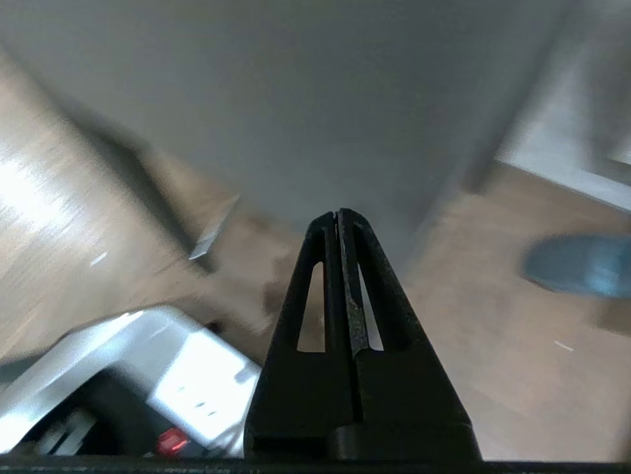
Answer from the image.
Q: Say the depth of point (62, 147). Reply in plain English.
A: Close to 996 millimeters.
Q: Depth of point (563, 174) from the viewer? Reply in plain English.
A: The camera is 855 millimeters from point (563, 174).
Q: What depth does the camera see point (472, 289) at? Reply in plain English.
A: The camera is 784 millimeters from point (472, 289).
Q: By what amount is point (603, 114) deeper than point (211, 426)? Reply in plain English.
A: About 387 millimeters further away.
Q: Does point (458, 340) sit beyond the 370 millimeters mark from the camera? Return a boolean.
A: true
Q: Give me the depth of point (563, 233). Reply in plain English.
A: Somewhere near 811 millimeters.
